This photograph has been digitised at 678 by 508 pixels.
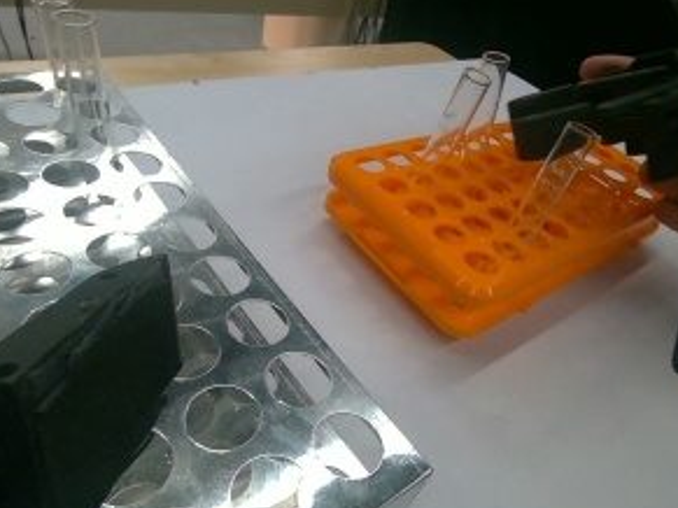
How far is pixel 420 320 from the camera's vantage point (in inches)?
10.70

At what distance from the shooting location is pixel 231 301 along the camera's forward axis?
15.8 cm

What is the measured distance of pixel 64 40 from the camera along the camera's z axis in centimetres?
21.2

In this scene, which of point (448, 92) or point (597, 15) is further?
point (597, 15)

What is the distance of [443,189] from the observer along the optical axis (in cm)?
28.5

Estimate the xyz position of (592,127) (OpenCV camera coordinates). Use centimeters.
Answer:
(12.9, -6.5, 24.9)

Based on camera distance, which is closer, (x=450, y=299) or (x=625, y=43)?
(x=450, y=299)

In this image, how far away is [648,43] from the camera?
1.039 m

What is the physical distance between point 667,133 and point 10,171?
27.8cm

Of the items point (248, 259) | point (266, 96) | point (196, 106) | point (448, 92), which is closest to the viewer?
point (248, 259)

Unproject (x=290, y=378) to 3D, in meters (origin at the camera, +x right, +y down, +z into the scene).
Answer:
(-0.013, 0.035, 0.141)

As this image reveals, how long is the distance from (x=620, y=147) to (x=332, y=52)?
0.351m

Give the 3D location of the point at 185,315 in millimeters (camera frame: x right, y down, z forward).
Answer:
(-44, 18, 150)

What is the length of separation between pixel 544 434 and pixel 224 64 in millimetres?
453

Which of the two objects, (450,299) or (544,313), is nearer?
(450,299)

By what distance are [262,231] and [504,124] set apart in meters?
0.203

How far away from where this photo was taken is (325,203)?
0.309 metres

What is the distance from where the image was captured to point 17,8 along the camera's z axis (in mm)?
1337

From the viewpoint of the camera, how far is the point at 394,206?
0.861 feet

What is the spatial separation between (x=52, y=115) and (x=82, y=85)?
0.021 metres

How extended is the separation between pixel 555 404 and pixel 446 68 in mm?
451

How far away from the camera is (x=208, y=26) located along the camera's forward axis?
2.389 metres

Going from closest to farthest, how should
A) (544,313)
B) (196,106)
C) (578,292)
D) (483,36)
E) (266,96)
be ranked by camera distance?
1. (544,313)
2. (578,292)
3. (196,106)
4. (266,96)
5. (483,36)
